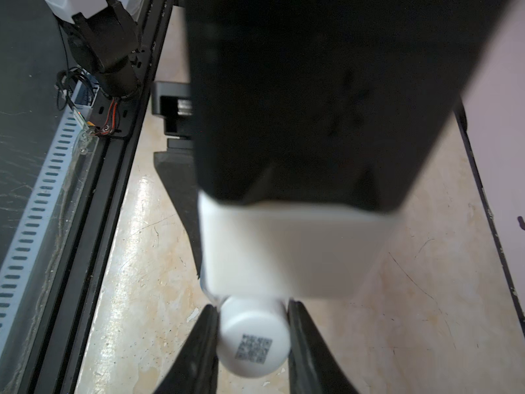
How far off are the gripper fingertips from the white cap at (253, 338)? Approximately 0.011 m.
